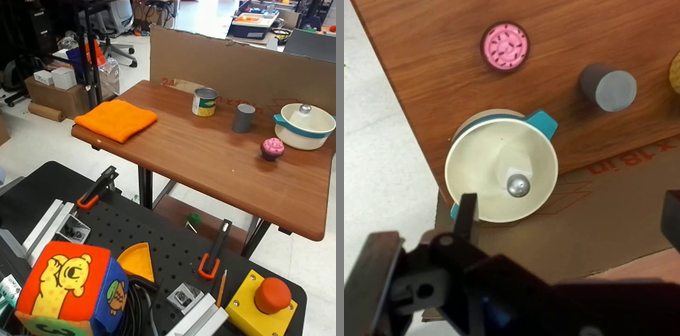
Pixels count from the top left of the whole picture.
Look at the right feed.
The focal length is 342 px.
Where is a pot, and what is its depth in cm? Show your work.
Pixel: (474, 154)
Endpoints: (444, 166), (557, 166)
Size in pixels = 557 - 444 = 113 px
Physical size ~ 11.6 cm
Distance = focal length * physical size / size in pixels = 342 * 11.6 / 113 = 35.1 cm
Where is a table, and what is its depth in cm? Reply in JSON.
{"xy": [437, 84], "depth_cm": 39.5}
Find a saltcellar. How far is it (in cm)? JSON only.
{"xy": [518, 185], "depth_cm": 34.3}
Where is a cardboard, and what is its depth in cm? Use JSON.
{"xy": [609, 219], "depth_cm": 34.8}
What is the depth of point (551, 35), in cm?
38.6
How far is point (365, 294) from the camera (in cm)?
8.9
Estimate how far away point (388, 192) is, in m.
1.23
